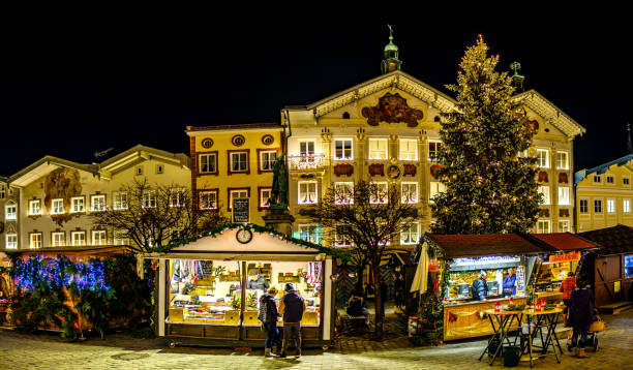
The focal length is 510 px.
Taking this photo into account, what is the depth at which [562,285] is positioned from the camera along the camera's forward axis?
52.9ft

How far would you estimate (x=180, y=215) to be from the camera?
84.0 ft

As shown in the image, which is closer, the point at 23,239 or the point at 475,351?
the point at 475,351

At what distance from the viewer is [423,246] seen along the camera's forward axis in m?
14.4

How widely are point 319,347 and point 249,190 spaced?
20.6m

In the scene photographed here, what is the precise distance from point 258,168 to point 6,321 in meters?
18.1

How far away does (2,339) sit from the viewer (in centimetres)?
1457

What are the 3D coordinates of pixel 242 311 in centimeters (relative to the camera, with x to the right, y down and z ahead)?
(-190, 325, 1312)

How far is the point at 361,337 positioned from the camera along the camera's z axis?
49.4 ft

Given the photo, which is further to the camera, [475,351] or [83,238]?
[83,238]

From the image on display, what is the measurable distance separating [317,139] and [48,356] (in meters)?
21.7

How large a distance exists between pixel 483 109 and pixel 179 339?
1622 centimetres

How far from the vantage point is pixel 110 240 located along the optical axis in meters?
35.1

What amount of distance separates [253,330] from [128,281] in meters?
5.00

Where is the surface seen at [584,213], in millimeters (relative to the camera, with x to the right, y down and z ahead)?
(19965, 2116, 38062)

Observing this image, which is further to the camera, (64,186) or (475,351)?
(64,186)

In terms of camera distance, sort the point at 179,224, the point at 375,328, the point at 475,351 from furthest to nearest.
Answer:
the point at 179,224 > the point at 375,328 > the point at 475,351

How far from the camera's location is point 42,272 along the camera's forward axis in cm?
1527

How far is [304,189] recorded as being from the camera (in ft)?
103

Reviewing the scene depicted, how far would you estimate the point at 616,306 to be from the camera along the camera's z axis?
59.7ft

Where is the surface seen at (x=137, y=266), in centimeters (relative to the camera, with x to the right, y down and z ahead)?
(-509, 230, 1452)

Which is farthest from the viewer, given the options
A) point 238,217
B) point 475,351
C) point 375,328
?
point 238,217

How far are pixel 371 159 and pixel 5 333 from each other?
21.3 metres
